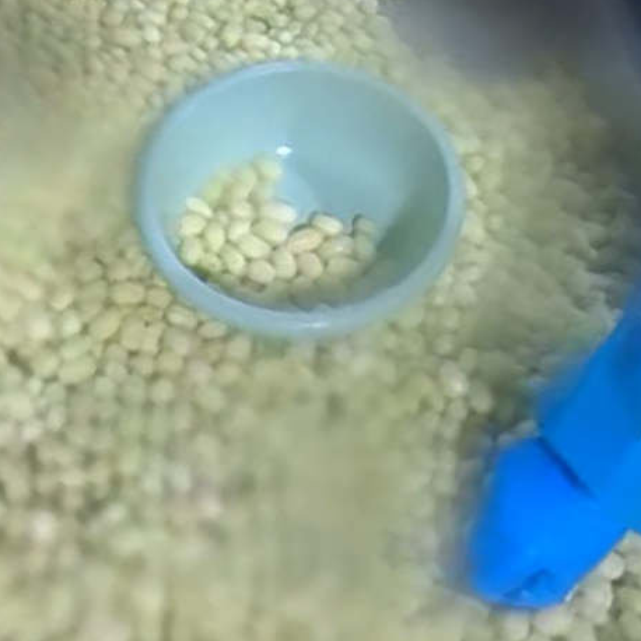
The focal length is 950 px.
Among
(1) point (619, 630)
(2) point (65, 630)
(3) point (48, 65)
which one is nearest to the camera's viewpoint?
(2) point (65, 630)

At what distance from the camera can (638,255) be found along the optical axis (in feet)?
2.698

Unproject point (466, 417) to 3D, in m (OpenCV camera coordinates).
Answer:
(0.105, 0.068, 0.696)

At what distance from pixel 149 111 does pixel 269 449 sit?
31.3cm

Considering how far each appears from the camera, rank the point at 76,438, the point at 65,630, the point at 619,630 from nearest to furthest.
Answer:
the point at 65,630, the point at 619,630, the point at 76,438

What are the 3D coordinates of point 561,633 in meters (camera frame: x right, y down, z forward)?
(0.150, 0.192, 0.623)

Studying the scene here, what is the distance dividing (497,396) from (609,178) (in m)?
0.302

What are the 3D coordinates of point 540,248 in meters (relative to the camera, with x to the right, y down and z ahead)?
(0.191, -0.064, 0.825)

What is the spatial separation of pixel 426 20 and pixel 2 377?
66.6cm

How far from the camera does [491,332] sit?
746 millimetres

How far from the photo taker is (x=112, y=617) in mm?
595

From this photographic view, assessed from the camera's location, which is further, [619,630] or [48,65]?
[48,65]

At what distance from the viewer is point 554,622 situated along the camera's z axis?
0.623m

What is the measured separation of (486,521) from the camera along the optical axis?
2.017 ft

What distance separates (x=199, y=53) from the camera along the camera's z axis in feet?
2.868

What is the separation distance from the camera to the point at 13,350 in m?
0.698

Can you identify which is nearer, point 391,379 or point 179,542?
point 179,542

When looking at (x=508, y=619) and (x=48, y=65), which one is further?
(x=48, y=65)

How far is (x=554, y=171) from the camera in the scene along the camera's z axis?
879 millimetres

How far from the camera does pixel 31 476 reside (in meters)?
0.682

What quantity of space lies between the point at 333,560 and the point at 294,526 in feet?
0.116

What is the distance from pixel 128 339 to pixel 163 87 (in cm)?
24.5

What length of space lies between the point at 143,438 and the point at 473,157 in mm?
384
